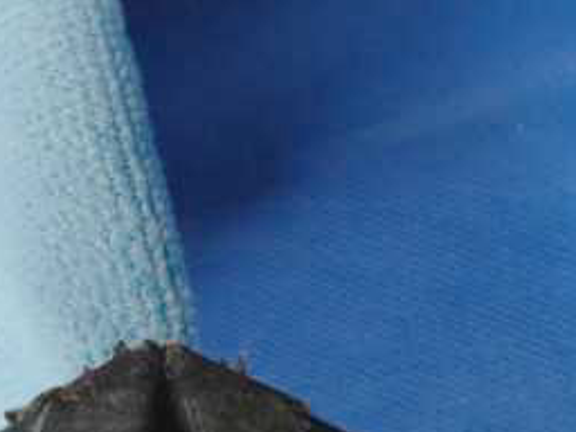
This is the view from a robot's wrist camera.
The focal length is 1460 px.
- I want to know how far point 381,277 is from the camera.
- About 26.2 cm.
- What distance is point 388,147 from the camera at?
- About 26.4 cm.
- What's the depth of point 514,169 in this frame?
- About 26.5 cm.
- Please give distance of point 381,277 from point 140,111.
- About 5.2 cm.
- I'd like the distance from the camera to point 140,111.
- About 26.2 cm.
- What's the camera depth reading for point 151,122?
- About 26.2 cm.
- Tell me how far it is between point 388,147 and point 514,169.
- About 2.2 cm.
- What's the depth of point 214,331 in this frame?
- About 26.0 cm.
